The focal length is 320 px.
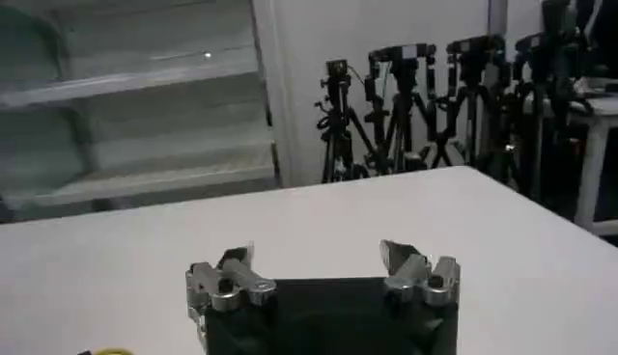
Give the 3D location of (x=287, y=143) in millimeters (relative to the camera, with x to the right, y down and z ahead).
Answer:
(-127, -199, 1583)

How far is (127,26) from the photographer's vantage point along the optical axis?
1.374 m

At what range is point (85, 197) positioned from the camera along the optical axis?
1169mm

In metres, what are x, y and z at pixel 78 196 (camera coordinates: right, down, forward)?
(-0.865, 0.047, 1.170)

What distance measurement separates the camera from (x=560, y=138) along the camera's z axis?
3.700 ft

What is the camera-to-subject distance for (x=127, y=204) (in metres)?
1.533

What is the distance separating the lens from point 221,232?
21.71 inches

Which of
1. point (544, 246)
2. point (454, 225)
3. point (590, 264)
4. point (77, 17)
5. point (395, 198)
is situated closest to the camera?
point (590, 264)

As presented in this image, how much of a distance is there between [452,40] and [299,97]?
31.88 inches

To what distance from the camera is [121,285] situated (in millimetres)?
437

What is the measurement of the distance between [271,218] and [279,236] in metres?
0.079

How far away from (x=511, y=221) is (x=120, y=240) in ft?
2.134

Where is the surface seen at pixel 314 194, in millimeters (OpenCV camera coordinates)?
(3, 22, 665)

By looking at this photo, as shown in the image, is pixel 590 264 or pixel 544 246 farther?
pixel 544 246

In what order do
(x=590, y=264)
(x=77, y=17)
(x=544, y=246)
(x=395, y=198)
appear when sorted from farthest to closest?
(x=77, y=17) → (x=395, y=198) → (x=544, y=246) → (x=590, y=264)

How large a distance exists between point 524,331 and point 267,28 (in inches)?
57.60

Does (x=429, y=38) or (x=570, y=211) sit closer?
(x=570, y=211)

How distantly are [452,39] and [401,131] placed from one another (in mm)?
707

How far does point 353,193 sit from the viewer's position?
643mm

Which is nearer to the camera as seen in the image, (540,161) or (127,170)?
(540,161)

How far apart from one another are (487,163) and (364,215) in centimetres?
87.7

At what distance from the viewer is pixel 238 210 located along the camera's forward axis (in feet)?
2.076

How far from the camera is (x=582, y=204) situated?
3.952 feet
